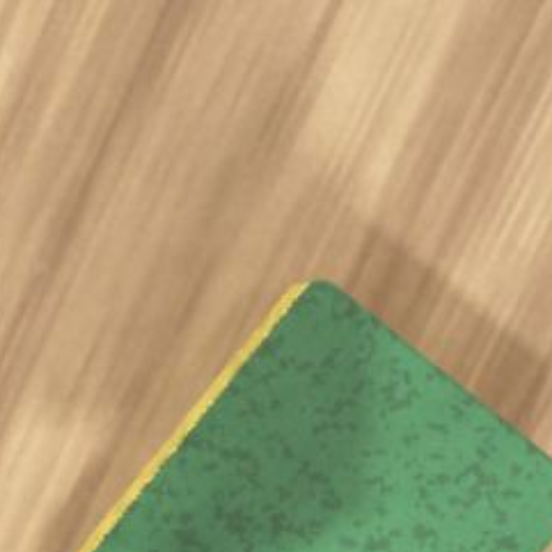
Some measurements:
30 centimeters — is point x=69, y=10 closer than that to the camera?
Yes
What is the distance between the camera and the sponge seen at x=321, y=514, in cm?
17 centimeters
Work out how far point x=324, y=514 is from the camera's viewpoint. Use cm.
17 centimeters
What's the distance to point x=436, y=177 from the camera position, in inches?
8 inches
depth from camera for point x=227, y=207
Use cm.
20 centimeters
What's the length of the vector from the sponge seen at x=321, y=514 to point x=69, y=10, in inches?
5 inches
